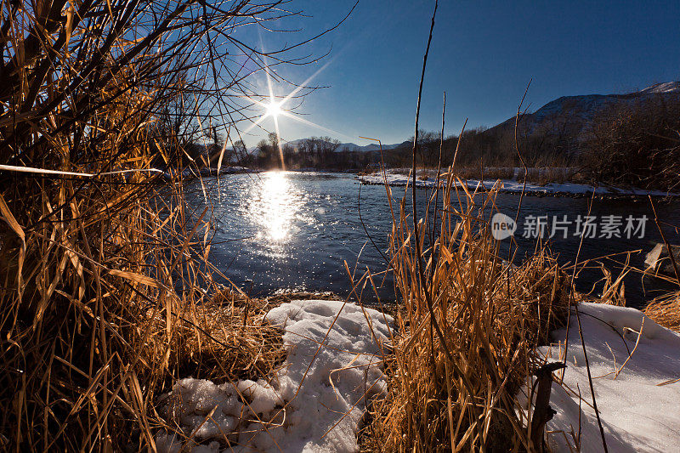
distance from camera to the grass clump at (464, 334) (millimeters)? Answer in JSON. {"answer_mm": 904}
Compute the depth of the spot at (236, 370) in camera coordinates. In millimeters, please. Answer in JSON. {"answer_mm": 1307}
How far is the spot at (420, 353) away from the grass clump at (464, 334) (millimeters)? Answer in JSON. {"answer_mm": 153}
